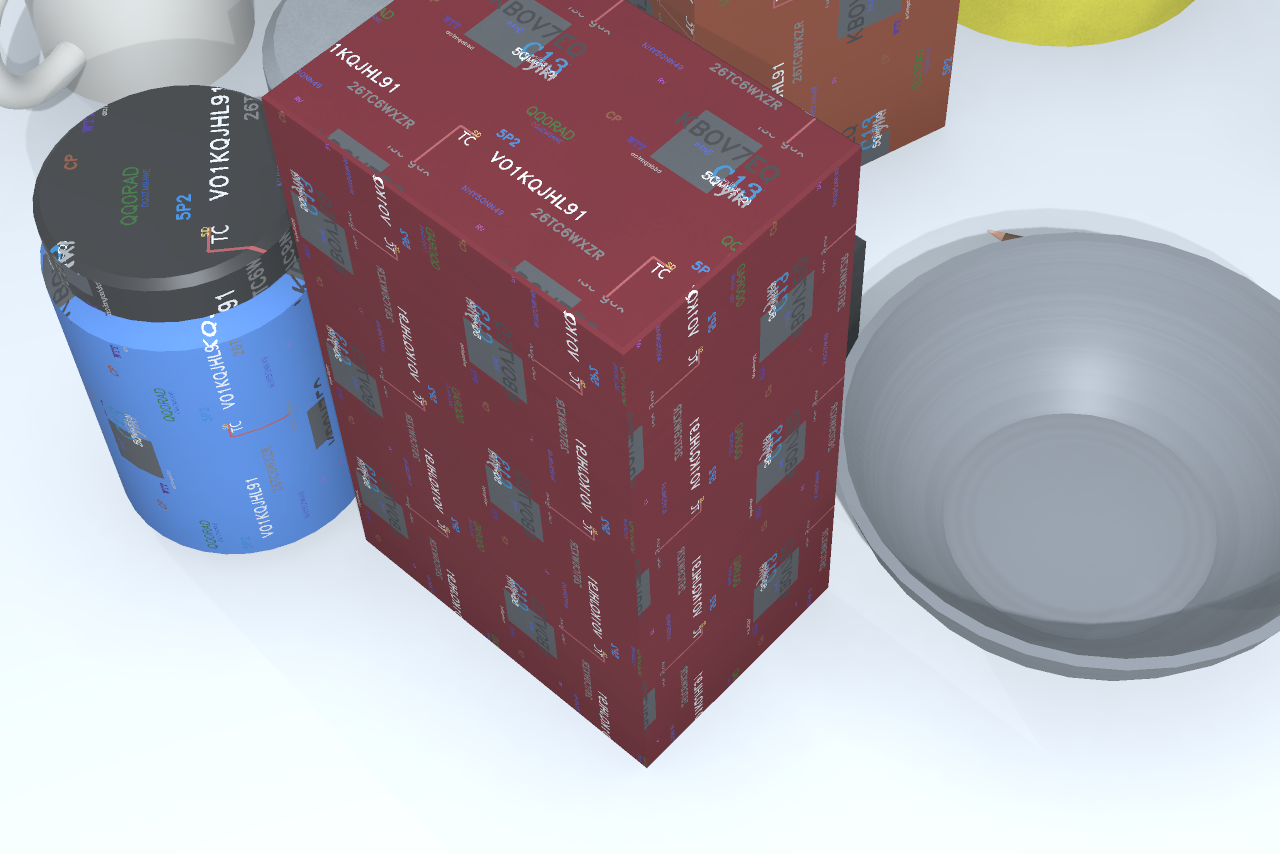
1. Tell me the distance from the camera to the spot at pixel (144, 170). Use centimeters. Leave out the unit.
50.4
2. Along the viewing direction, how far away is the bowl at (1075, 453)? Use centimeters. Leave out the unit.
58.0
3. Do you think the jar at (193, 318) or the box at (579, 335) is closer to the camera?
box
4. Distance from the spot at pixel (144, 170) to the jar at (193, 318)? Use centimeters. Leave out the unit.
3.8
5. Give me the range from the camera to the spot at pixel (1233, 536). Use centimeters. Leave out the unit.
56.0
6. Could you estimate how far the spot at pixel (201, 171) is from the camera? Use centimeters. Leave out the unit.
50.3
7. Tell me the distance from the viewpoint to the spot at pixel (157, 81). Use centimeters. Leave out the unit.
66.4
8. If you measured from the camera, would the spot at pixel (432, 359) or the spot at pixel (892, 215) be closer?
spot at pixel (432, 359)
